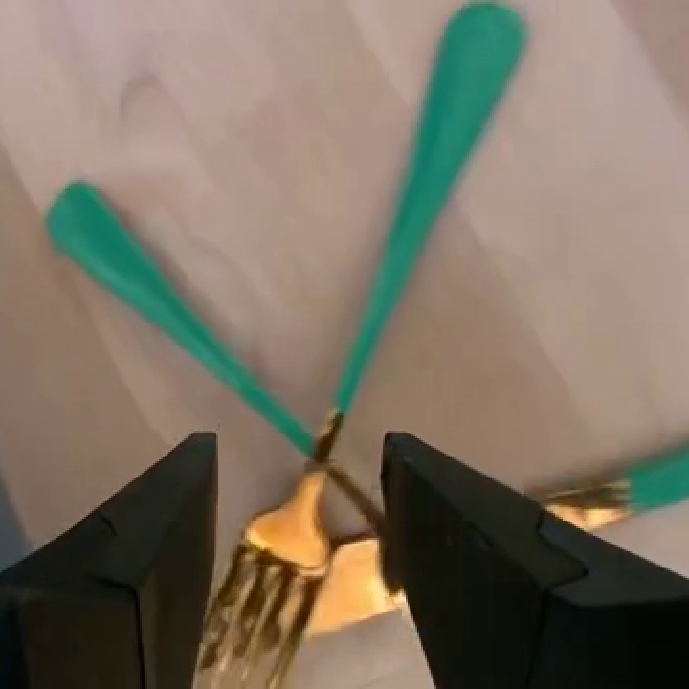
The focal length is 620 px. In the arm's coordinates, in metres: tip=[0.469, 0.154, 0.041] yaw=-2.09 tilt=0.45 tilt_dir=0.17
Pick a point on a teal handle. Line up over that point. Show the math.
Teal handle: at (485, 31)
Spot straight below the gripper: (343, 433)
Gap right in the picture ≈ 0.031 m
Gap up in the picture ≈ 0.086 m
Picture right, in the arm's axes = (cos(yaw), sin(yaw)) = (cos(-2.09), sin(-2.09)) = (-0.496, -0.868)
Picture up, in the arm's axes = (-sin(yaw), cos(yaw)) = (0.868, -0.496)
Move = gap right * picture right + gap up * picture up = 0.031 * (-0.496, -0.868) + 0.086 * (0.868, -0.496) = (0.059, -0.070) m
Target = tip + move = (0.469, 0.154) + (0.059, -0.070) = (0.528, 0.084) m
Distance to move = sqrt(0.059^2 + (-0.070)^2) = 0.092 m
Lined up already (within 0.02 m)? 0.092 >= 0.02, so no
